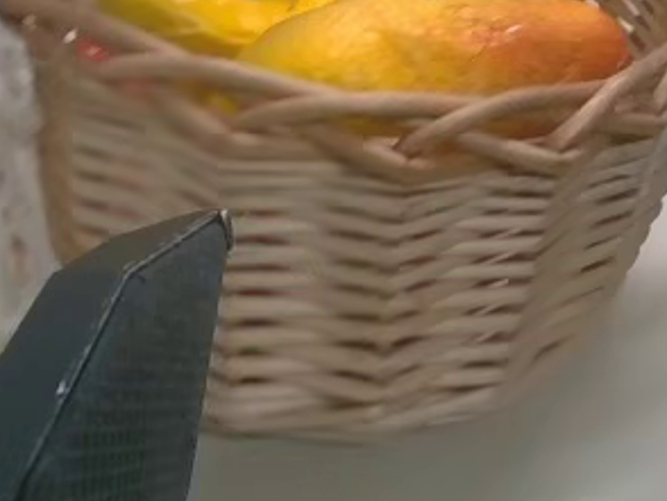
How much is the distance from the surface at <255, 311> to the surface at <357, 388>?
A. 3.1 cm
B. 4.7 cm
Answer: A
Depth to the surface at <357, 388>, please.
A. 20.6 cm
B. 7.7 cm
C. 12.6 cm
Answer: A
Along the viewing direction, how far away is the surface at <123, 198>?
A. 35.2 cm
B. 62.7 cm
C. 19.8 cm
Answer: C
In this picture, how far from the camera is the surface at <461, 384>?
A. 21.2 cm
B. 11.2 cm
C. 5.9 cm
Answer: A
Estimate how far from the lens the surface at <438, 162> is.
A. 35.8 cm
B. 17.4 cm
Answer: B
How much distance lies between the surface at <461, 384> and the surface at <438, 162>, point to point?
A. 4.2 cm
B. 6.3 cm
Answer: B
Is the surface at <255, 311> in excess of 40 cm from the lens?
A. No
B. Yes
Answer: A
